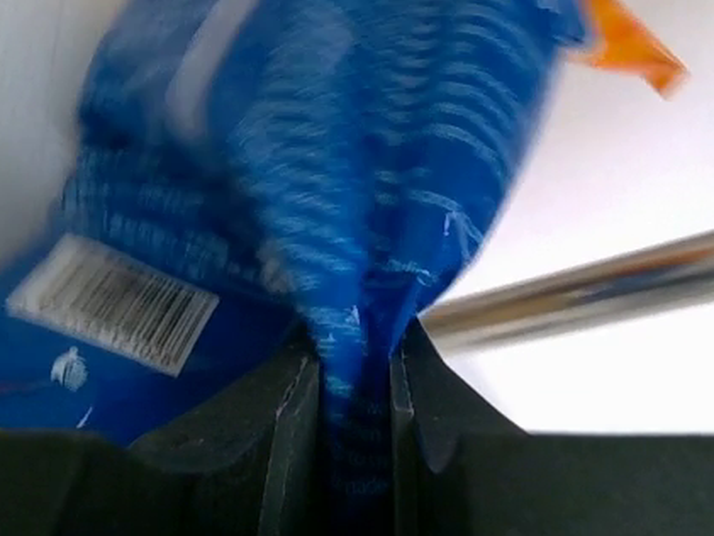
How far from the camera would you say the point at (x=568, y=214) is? 445 mm
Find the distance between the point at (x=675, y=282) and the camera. 241 mm
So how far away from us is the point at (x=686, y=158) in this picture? 394 mm
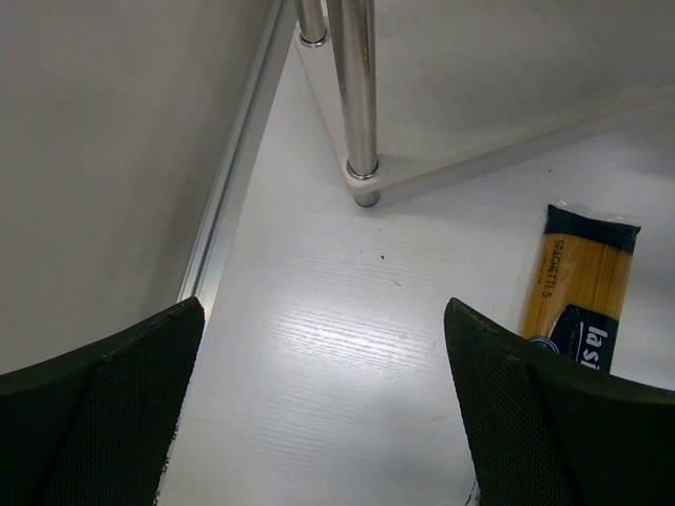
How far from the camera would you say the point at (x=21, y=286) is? 288 mm
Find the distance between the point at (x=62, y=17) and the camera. 280 mm
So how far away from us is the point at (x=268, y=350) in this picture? 397 mm
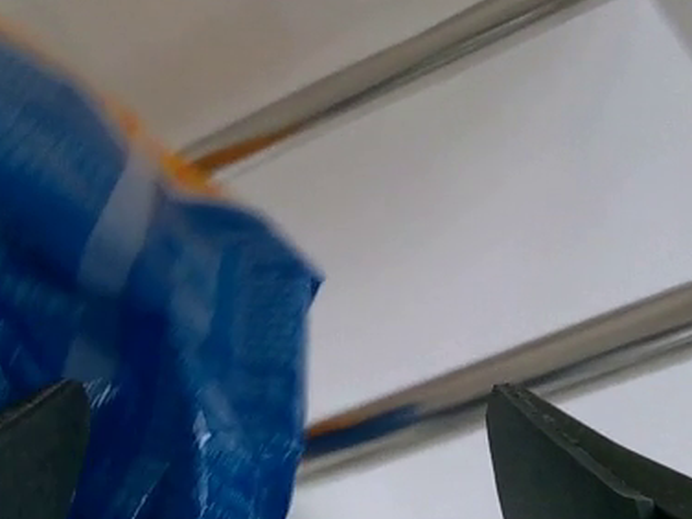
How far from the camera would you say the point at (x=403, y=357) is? 483 mm
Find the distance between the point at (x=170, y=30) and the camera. 367 mm
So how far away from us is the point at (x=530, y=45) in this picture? 369 mm
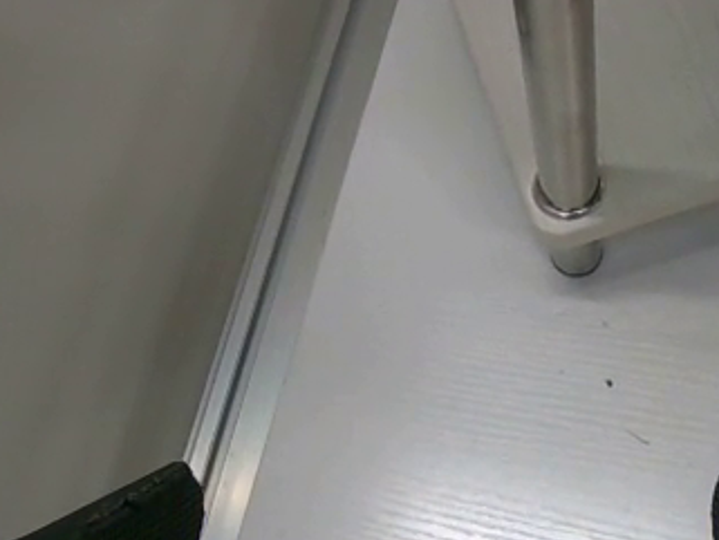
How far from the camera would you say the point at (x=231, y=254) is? 498 mm
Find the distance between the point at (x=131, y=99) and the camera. 417 mm
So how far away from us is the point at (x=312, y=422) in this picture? 429 mm
